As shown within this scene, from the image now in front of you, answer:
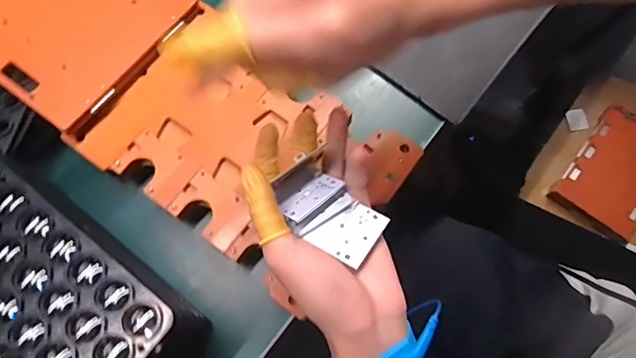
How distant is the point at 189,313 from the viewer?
38.8cm

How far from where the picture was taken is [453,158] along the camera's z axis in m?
0.911

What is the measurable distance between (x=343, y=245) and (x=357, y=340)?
0.189ft

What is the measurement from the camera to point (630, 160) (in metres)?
0.953

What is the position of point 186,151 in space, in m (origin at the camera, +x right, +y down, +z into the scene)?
(-0.109, -0.023, 0.399)

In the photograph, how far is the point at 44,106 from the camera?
383 millimetres

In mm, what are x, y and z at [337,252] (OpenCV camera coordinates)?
(12, 46, 294)

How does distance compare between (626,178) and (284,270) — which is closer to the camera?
(284,270)

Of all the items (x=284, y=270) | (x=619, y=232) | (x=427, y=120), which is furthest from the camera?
(x=619, y=232)

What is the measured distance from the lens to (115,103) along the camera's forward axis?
404 mm

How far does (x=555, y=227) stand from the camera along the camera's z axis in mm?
905

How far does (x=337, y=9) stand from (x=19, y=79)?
0.958ft

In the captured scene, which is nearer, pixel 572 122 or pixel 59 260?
pixel 59 260

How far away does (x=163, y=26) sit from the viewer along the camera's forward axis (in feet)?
1.357

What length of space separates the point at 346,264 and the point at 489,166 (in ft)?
2.416

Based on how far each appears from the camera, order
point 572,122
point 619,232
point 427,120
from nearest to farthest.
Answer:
point 427,120 < point 619,232 < point 572,122

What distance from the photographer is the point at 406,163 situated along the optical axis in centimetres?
39.3

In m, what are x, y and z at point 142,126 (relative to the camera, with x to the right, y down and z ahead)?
(-0.146, -0.044, 0.405)

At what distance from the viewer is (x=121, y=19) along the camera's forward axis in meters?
0.413

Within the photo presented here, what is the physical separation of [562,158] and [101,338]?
98.3 cm

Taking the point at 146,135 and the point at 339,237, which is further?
the point at 146,135

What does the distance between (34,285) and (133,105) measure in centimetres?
16.9

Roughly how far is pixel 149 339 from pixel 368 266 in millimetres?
139
